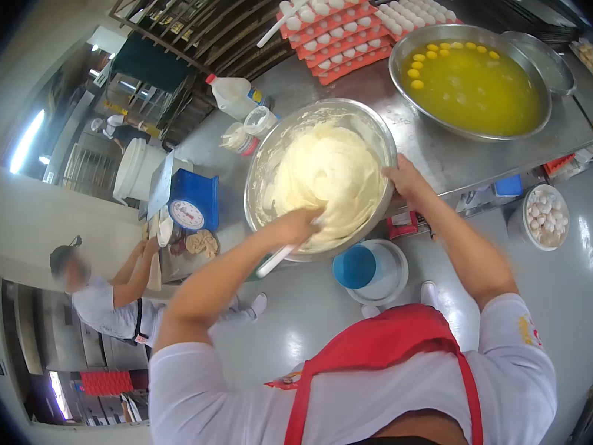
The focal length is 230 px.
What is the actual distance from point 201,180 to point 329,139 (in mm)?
574

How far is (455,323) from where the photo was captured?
1.075m

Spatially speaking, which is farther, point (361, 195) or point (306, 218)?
point (361, 195)

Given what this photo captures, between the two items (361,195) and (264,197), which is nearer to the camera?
(361,195)

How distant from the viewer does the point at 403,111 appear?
56.7cm

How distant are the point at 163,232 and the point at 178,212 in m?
0.225

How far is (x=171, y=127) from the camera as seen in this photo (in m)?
1.260

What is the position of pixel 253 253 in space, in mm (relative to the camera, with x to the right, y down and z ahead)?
(-69, 50, 363)

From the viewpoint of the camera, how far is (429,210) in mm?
333

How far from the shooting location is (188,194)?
840 millimetres

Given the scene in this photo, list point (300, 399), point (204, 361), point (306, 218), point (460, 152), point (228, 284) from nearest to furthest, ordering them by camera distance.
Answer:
point (300, 399)
point (204, 361)
point (228, 284)
point (306, 218)
point (460, 152)

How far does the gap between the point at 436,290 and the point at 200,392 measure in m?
1.336

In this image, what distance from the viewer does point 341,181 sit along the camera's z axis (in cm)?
52.3

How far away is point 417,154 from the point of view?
1.715 ft

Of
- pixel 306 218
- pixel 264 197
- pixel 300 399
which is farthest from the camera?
pixel 264 197

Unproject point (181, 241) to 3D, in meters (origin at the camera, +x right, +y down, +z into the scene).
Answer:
(-0.577, 0.090, 1.028)

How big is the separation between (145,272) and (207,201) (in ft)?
2.040

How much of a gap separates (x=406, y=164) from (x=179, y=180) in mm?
831

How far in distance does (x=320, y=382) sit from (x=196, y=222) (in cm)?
84.0

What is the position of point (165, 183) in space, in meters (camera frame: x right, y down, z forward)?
(-0.487, -0.145, 0.735)

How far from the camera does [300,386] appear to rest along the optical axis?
0.195m

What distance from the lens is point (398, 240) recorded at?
46.49 inches

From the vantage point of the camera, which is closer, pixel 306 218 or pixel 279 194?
pixel 306 218
